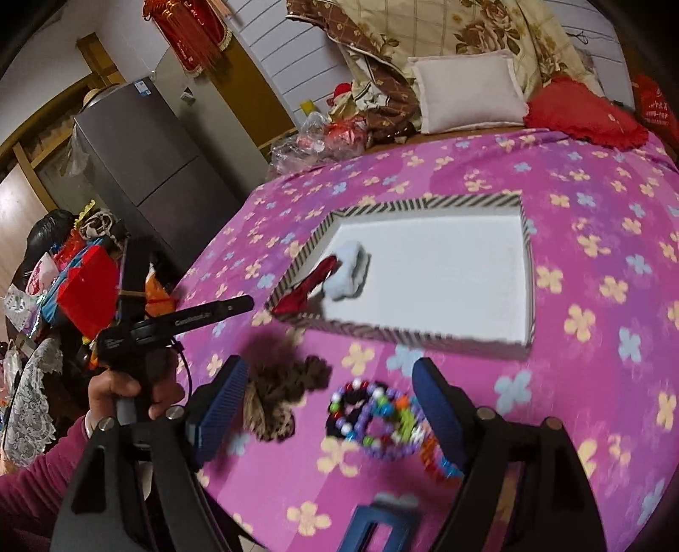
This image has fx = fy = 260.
Give me the depth of the spot at pixel 433,475.
Looks like 15.6 centimeters.

In this picture, how far from the camera is the spot at pixel 347,111?
Roughly 89.7 centimeters.

Is the spot at pixel 169,285 nearer the camera than the spot at pixel 345,449, or is it the reverse?
The spot at pixel 345,449 is nearer the lens.

Depth order question: does the spot at pixel 306,90 come after the spot at pixel 362,505 going away from the camera? Yes or no?
Yes.

